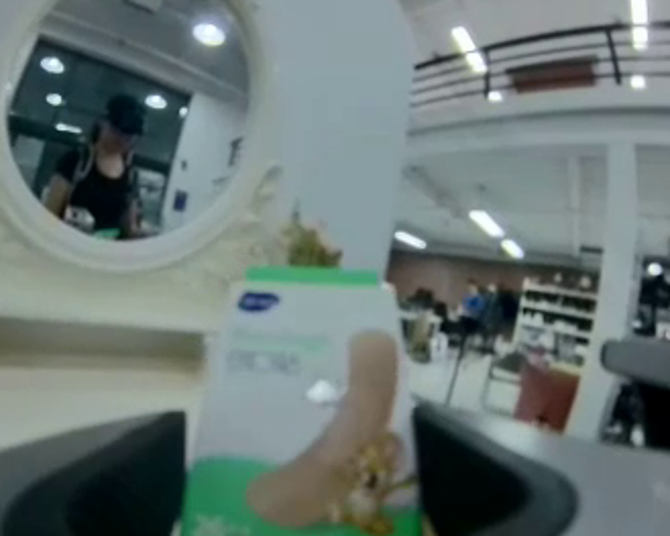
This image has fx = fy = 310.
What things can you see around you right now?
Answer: I can see a green-and-white box between dark gripper jaws, a round mirror in a pale frame reflecting a person, shelves, a railing and ceiling lights.
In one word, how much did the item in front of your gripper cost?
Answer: Unknown
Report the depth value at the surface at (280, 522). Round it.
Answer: 9 centimetres
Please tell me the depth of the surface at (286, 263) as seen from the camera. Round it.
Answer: 69 centimetres
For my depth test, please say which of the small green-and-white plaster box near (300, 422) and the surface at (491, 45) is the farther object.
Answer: the surface at (491, 45)
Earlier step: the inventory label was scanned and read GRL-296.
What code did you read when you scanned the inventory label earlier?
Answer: The inventory label read GRL-296.
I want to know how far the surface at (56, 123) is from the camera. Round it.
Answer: 34 centimetres
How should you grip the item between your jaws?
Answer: Gently by its sides, without crushing it.
